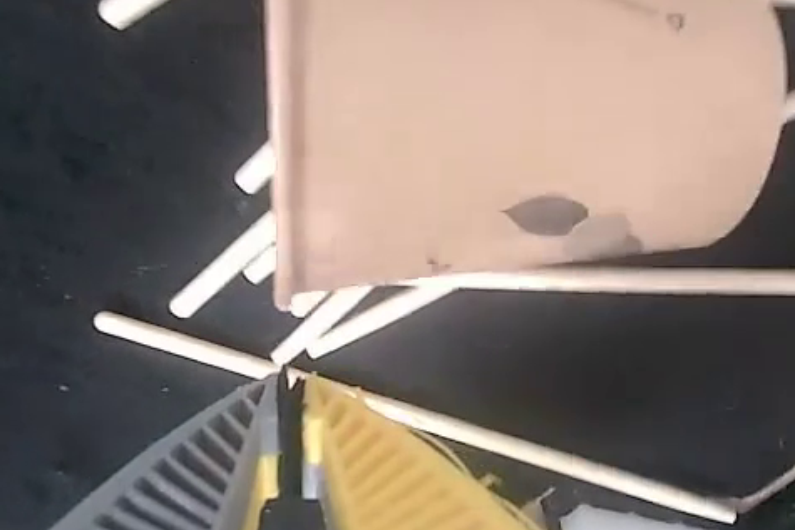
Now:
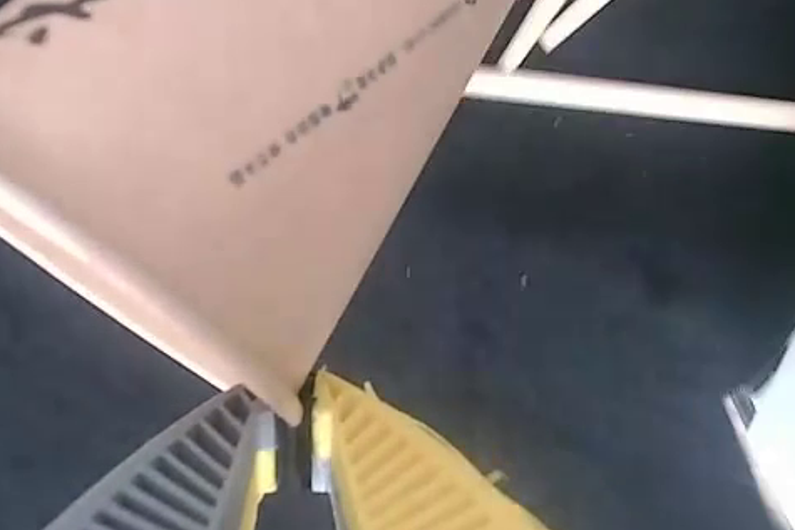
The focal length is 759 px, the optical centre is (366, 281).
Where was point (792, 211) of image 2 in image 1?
hidden
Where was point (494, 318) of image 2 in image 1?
hidden
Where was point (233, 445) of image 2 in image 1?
on the gripper
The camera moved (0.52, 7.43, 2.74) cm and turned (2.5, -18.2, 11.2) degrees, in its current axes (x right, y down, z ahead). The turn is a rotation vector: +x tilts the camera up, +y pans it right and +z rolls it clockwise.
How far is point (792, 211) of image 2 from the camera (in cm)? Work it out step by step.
Same point in image 1: hidden, so can't triangulate
Estimated depth ≈ 18.1 cm
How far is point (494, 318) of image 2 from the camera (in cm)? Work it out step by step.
Same point in image 1: hidden, so can't triangulate
Estimated depth ≈ 20.6 cm
